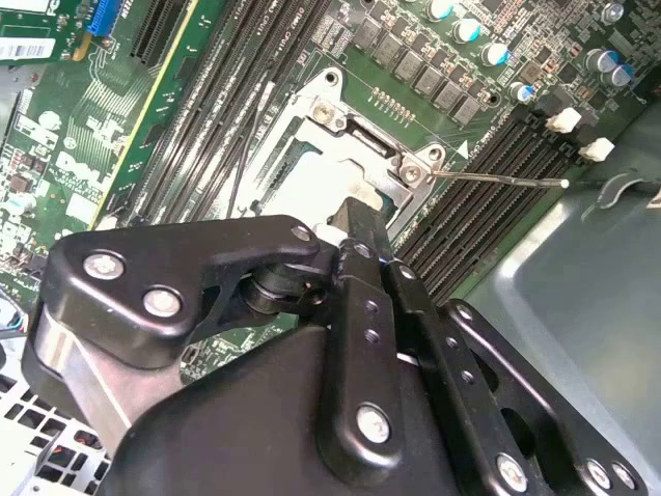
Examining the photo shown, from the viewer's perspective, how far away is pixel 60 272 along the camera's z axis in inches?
2.53

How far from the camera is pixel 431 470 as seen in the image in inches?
2.66

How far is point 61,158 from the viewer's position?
0.19m

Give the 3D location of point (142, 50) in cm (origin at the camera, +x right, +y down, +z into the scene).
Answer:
(-7.4, -7.8, 16.0)

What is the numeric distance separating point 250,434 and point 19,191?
201 mm

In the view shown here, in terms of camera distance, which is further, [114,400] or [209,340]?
[209,340]

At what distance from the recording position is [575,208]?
19.0 centimetres

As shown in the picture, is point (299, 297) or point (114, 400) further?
point (299, 297)

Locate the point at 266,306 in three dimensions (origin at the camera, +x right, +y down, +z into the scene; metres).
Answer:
(-0.017, 0.015, 0.109)

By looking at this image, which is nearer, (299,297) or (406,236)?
(299,297)

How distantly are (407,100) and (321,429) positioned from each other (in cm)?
15.0

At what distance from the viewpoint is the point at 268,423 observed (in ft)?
0.20

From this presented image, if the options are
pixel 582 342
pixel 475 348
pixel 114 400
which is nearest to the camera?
pixel 114 400

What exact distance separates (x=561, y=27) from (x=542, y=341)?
0.13 meters

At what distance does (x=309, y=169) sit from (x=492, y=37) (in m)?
0.09

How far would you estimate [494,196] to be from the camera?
0.20 metres

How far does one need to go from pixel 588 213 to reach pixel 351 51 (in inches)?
4.98

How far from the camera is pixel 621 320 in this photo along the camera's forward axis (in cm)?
14.3

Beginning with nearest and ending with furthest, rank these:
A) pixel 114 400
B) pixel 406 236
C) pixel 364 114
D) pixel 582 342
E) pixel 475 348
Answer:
pixel 114 400
pixel 475 348
pixel 582 342
pixel 364 114
pixel 406 236

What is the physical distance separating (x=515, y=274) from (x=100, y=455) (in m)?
0.27

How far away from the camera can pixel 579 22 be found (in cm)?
16.3

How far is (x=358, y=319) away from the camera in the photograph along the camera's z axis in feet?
0.28

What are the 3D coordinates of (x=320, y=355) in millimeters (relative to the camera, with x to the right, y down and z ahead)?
(-2, 21, 80)
